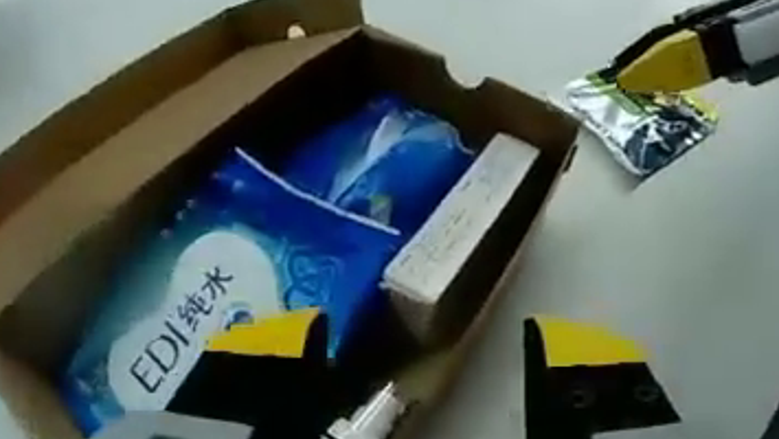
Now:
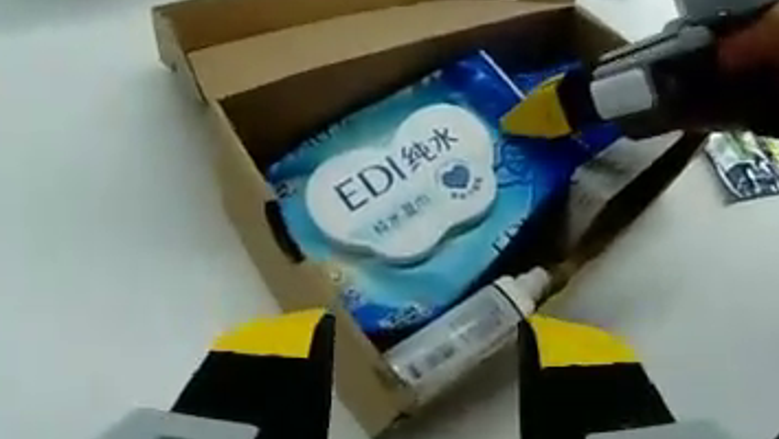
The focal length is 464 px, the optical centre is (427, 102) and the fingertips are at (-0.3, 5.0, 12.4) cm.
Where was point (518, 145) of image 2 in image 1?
[307, 255]
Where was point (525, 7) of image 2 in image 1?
[313, 46]
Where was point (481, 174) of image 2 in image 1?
[266, 313]
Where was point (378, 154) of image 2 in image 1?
[157, 322]
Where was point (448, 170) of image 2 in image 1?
[230, 319]
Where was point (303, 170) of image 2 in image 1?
[99, 359]
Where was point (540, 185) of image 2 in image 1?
[344, 299]
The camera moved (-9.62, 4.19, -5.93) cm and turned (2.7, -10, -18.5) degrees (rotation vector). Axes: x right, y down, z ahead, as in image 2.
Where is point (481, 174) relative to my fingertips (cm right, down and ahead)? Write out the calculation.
In image 1: (266, 313)
Lens distortion: too large to triangulate
Depth ≈ 25.0 cm
Right of the camera = (x − centre x) × depth ÷ focal length = (481 − 427) × 25.0 ÷ 464 = 2.9 cm
Down from the camera = (y − centre y) × depth ÷ focal length = (174 − 102) × 25.0 ÷ 464 = 3.9 cm
Offset = (right, down, depth) − fingertips = (2.9, 3.9, 25.0) − (-0.3, 5.0, 12.4) = (3.2, -1.1, 12.6) cm
Between the fingers? no
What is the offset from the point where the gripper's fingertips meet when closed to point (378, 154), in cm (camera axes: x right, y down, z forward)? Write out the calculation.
In image 1: (157, 322)
Lens distortion: too large to triangulate
Depth ≈ 25.1 cm
Right of the camera = (x − centre x) × depth ÷ focal length = (378 − 427) × 25.1 ÷ 464 = -2.7 cm
Down from the camera = (y − centre y) × depth ÷ focal length = (154 − 102) × 25.1 ÷ 464 = 2.8 cm
Offset = (right, down, depth) − fingertips = (-2.7, 2.8, 25.1) − (-0.3, 5.0, 12.4) = (-2.4, -2.2, 12.7) cm
Between the fingers? no
